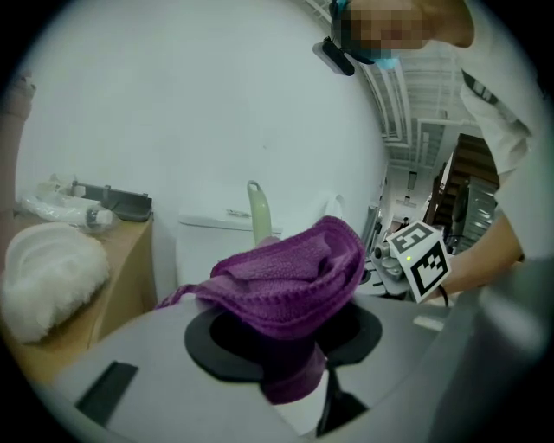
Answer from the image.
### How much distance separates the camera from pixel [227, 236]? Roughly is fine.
approx. 36 centimeters

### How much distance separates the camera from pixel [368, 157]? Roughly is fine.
approx. 145 centimeters

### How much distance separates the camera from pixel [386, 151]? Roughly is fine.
approx. 209 centimeters

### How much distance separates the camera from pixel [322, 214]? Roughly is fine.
approx. 105 centimeters

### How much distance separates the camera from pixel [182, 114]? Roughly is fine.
approx. 34 centimeters

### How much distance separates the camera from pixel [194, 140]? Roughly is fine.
approx. 41 centimeters

